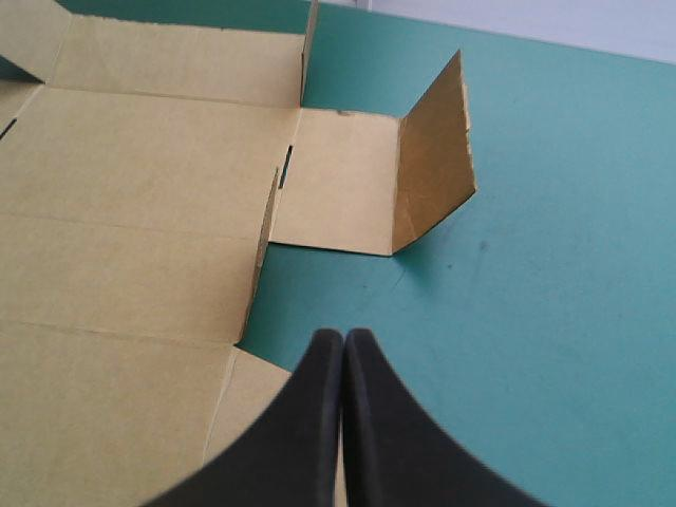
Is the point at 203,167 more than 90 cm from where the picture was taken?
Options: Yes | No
No

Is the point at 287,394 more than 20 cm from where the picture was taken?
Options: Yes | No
No

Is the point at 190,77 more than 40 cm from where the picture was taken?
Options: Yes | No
Yes

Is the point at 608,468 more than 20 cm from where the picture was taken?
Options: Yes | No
Yes

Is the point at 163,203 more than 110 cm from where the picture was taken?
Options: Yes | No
No

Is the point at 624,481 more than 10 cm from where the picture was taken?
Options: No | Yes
Yes

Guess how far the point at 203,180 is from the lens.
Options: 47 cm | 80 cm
47 cm

